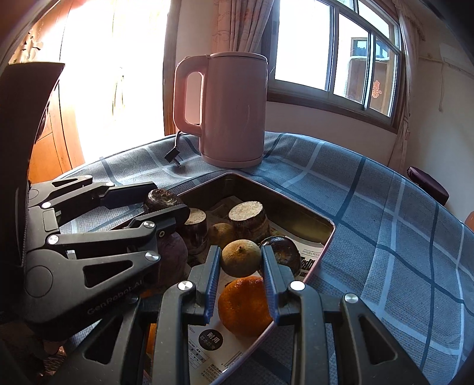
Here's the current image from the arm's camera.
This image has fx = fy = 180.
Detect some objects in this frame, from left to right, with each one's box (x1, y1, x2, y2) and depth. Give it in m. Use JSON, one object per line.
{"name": "dark brown water chestnut", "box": [143, 189, 183, 214], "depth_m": 0.146}
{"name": "black power plug", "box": [164, 146, 180, 166], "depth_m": 0.329}
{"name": "pink electric kettle", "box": [174, 52, 268, 168], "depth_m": 0.320}
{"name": "metal baking tray", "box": [178, 172, 335, 385], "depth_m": 0.189}
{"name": "cut sugarcane piece", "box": [228, 201, 270, 244], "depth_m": 0.173}
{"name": "dark brown water chestnut", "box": [259, 236, 302, 277], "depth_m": 0.154}

